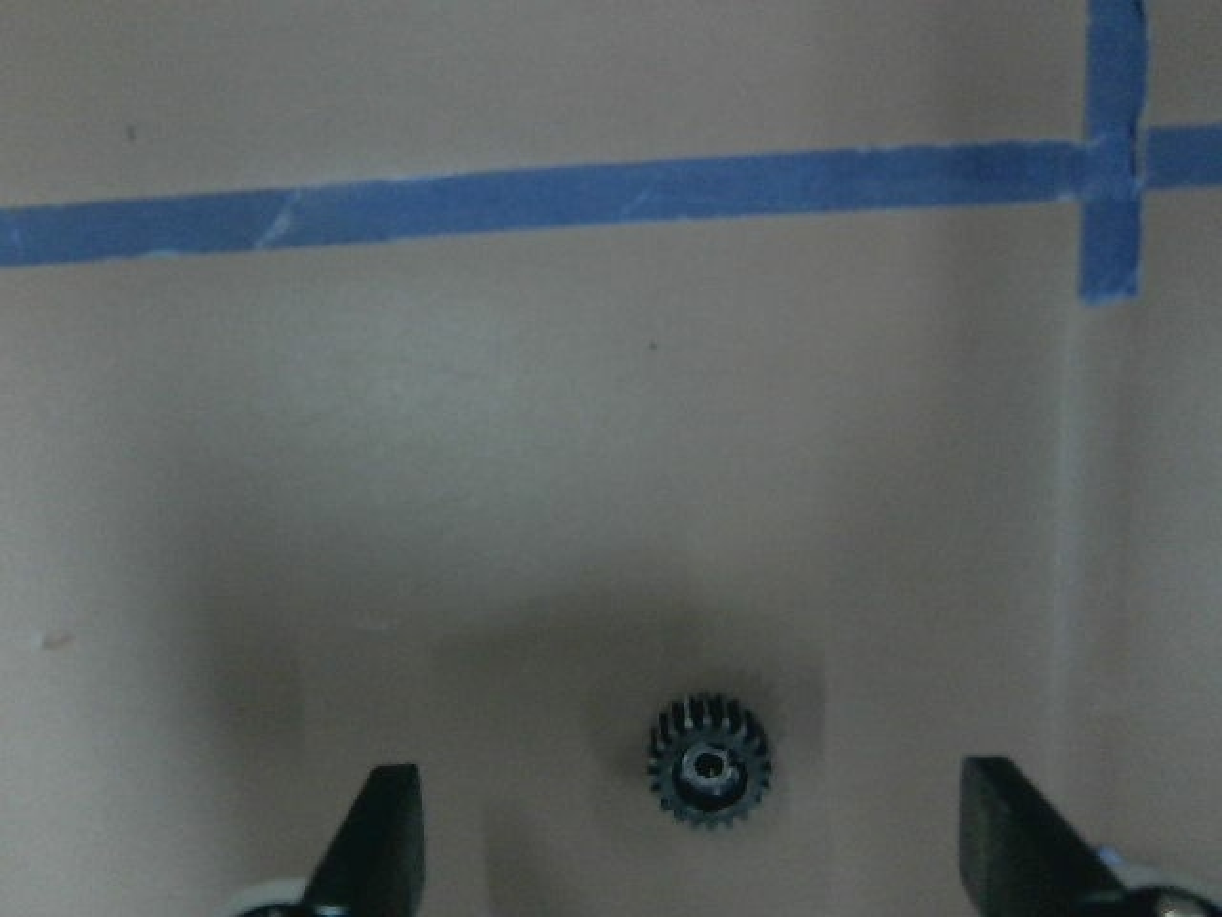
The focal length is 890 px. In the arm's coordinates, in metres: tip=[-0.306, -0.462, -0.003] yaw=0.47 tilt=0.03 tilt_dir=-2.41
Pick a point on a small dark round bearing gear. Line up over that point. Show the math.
Small dark round bearing gear: at (711, 763)
Where the gripper would land: (684, 779)
Error right in the image ≈ 0.005 m
Error up in the image ≈ 0.003 m
Image right, in the arm's axes = (cos(yaw), sin(yaw)) = (cos(0.47), sin(0.47)) = (0.892, 0.453)
Image up, in the arm's axes = (-sin(yaw), cos(yaw)) = (-0.453, 0.892)
Move = error right × image right + error up × image up = 0.005 × (0.892, 0.453) + 0.003 × (-0.453, 0.892) = (0.003, 0.005) m
Target = tip + move = (-0.306, -0.462) + (0.003, 0.005) = (-0.303, -0.457) m
Distance to move = √(0.003² + 0.005²) = 0.006 m
Lined up to begin with (within 0.02 m)? 0.006 < 0.02, so yes
